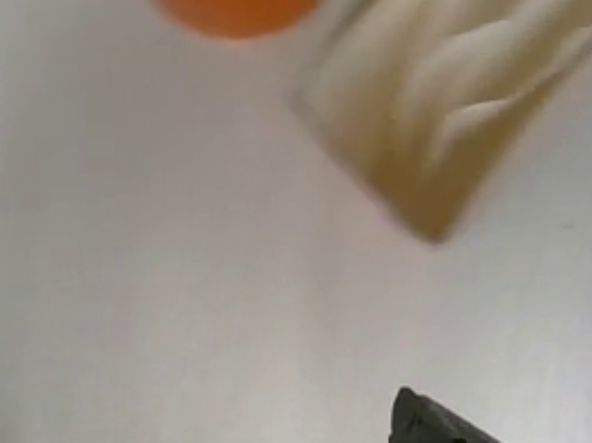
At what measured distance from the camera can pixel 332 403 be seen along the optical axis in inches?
14.00

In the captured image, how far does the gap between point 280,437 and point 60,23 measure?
0.19 metres

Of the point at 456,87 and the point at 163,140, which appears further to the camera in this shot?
the point at 163,140

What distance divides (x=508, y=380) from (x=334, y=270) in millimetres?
78

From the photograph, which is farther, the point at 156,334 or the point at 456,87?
the point at 156,334

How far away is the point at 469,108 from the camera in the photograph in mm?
241

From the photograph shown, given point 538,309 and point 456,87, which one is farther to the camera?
point 538,309

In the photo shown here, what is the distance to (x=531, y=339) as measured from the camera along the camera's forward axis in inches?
13.74

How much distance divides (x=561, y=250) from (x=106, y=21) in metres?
0.20

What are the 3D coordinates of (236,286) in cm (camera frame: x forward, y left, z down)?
(36.0, 2.4, 2.6)

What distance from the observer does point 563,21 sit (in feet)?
0.79

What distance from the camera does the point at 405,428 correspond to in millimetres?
142

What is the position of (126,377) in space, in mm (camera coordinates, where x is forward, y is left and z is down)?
(363, 70, 65)

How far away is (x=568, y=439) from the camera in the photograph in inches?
13.68

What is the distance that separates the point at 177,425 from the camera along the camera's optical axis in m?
0.36

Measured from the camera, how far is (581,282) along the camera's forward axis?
34.8cm

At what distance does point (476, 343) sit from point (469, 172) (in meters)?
0.12

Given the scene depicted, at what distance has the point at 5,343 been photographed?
1.209 ft

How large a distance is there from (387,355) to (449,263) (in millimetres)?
42

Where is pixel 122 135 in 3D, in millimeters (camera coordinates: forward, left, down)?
(365, 71, -35)

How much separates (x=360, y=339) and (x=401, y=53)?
0.14 m
